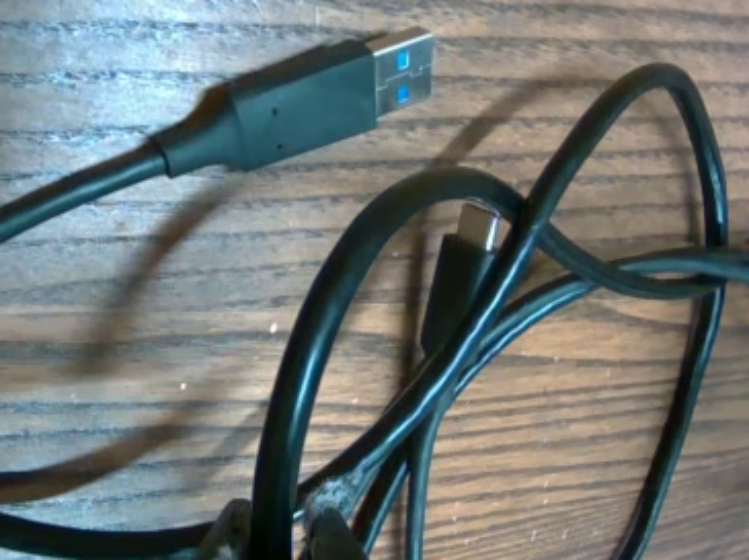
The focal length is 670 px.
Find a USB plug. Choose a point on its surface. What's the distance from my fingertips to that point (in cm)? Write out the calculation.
Where the fingertips would meet: at (284, 536), depth: about 9.5 cm
USB plug: at (304, 103), depth: about 10.5 cm
Forward = object depth - fingertip depth = 10.5 - 9.5 = 1.0 cm
Right of the fingertips: about 0.3 cm
Down from the fingertips: about -6.5 cm
Distance = sqrt(forward^2 + right^2 + down^2) = sqrt(1.0^2 + 0.3^2 + (-6.5)^2) = 6.6 cm
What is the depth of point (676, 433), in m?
0.192
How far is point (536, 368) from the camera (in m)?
0.161
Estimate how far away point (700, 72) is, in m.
0.159
